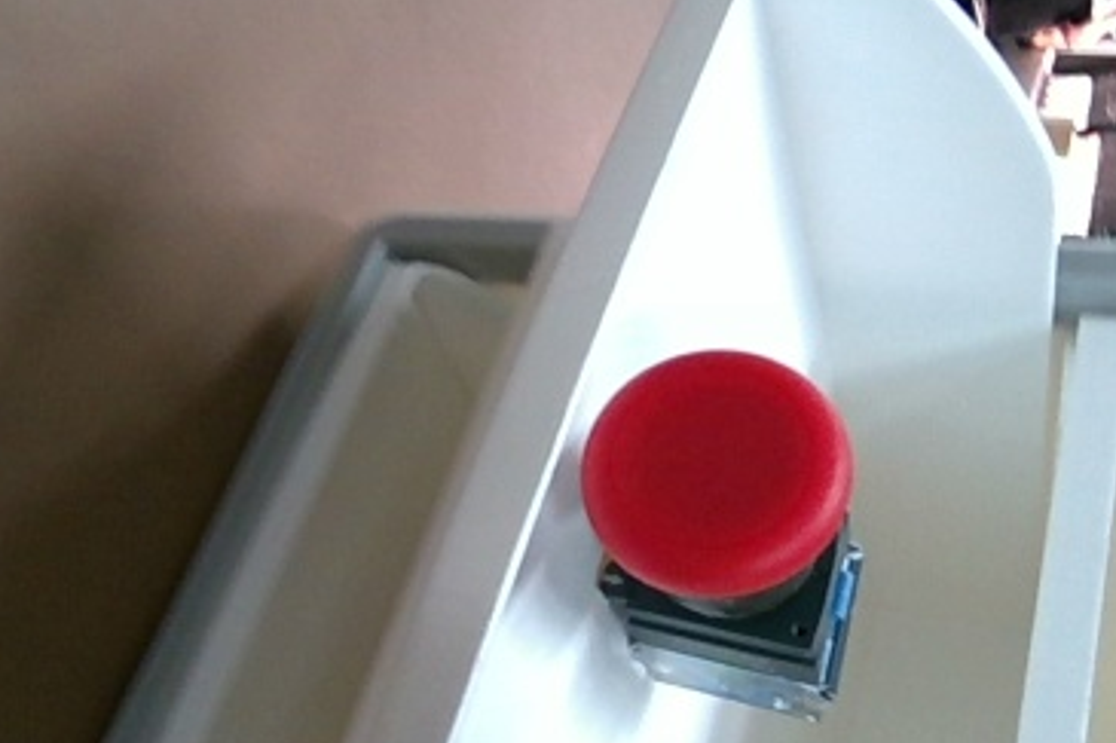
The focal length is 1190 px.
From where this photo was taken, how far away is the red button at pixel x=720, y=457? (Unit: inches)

Approx. 6.6 inches.

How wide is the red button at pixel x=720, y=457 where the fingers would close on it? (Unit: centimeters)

Approx. 3.7 centimeters.

